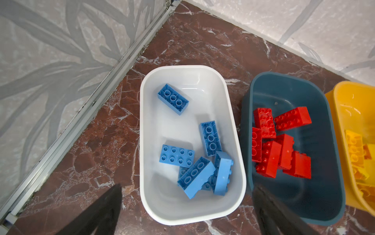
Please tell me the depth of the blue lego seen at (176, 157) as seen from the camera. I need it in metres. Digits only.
0.250

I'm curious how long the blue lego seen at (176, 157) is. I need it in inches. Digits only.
2.5

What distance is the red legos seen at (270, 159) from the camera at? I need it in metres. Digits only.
0.251

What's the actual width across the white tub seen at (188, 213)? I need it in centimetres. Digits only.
16.4

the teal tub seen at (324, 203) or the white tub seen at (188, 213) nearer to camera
white tub

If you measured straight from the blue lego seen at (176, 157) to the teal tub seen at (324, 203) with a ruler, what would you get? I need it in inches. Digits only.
10.4

